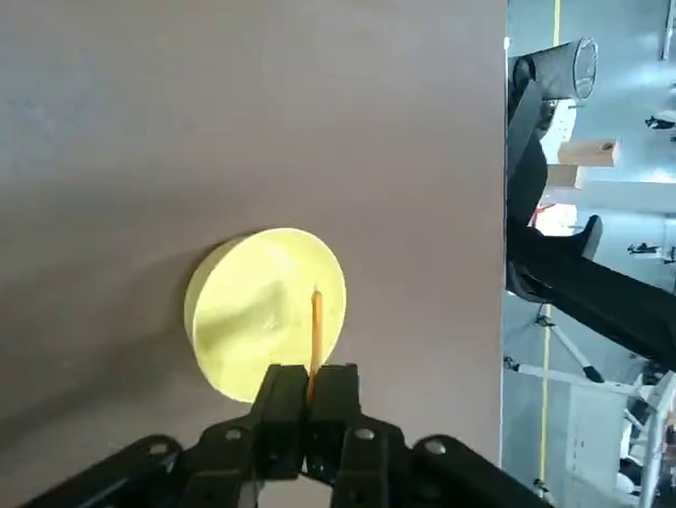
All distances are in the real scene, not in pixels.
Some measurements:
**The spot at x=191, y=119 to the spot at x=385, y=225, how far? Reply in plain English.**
approx 7.9 inches

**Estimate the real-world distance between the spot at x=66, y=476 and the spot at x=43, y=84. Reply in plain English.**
My estimate is 8.8 inches.

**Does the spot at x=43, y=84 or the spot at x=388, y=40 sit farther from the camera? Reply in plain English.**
The more distant is the spot at x=388, y=40.

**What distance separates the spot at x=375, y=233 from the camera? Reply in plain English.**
Roughly 15.3 inches from the viewpoint.

